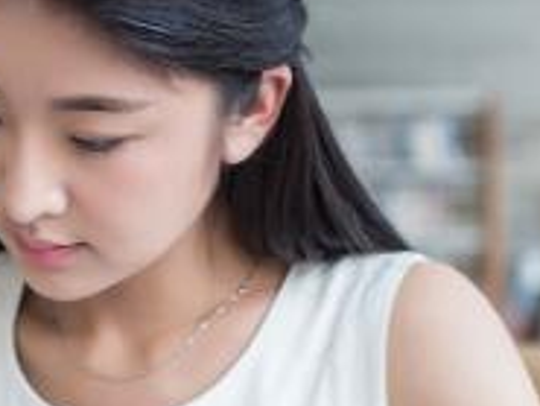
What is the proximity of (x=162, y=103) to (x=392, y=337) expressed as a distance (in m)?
0.17

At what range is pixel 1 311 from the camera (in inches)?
46.9

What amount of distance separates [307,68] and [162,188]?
15 cm

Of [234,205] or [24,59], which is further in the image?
[234,205]

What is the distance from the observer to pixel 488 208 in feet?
30.4

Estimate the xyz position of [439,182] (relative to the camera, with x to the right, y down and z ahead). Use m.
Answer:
(0.66, -0.08, 9.36)

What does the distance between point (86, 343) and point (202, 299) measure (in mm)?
62

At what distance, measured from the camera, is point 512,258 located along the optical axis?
27.8 meters

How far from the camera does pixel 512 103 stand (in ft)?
53.9

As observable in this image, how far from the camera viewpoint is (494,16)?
11098mm

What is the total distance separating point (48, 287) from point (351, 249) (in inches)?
7.4

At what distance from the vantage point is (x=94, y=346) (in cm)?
115

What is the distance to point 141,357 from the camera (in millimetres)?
1142

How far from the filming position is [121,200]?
3.32ft

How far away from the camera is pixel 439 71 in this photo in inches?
454

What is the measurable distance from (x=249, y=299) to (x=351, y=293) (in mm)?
61

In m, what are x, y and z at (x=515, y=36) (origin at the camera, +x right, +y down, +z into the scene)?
(1.23, -0.84, 12.04)

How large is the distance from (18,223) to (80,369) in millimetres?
163

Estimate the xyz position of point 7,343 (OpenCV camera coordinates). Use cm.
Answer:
(-13, 7, 118)
